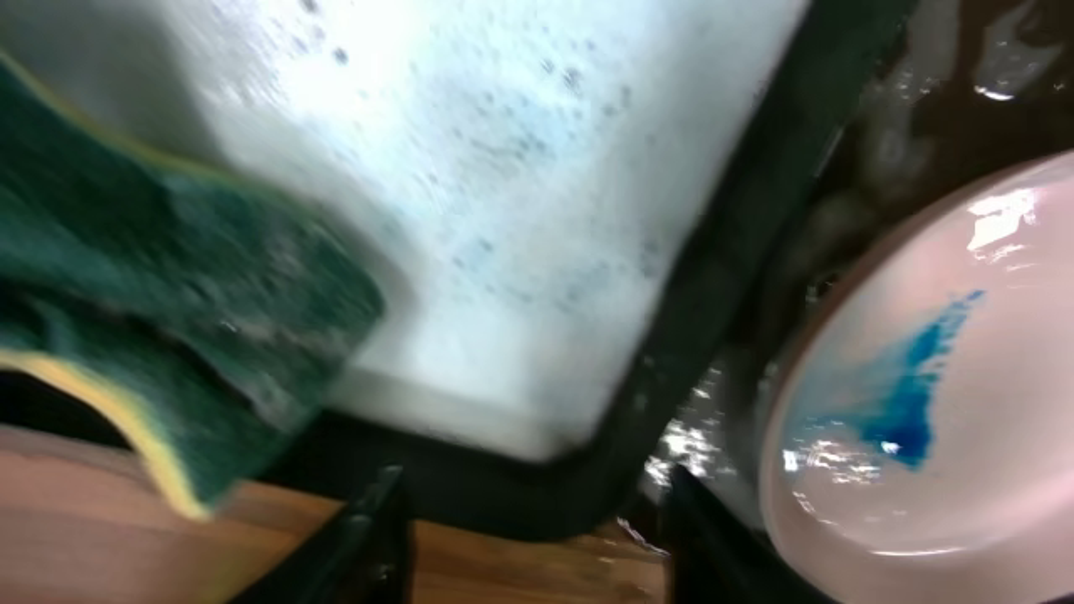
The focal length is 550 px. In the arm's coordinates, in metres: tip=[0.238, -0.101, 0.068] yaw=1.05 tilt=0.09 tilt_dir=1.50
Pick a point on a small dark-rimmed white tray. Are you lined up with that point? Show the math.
Small dark-rimmed white tray: at (737, 218)
Where the gripper would land: (516, 312)
Offset right in the image ~ 0.065 m
Offset up in the image ~ 0.028 m
Image right, in the arm's axes = (cos(yaw), sin(yaw)) = (cos(1.05), sin(1.05)) = (0.498, 0.867)
Image up, in the arm's axes = (-sin(yaw), cos(yaw)) = (-0.867, 0.498)
Move = offset right * image right + offset up * image up = 0.065 * (0.498, 0.867) + 0.028 * (-0.867, 0.498) = (0.008, 0.070) m
Goal = tip + move = (0.238, -0.101) + (0.008, 0.070) = (0.246, -0.031) m
Distance to move = sqrt(0.008**2 + 0.070**2) = 0.070 m
Lined up (within 0.02 m)? 0.070 >= 0.02, so no
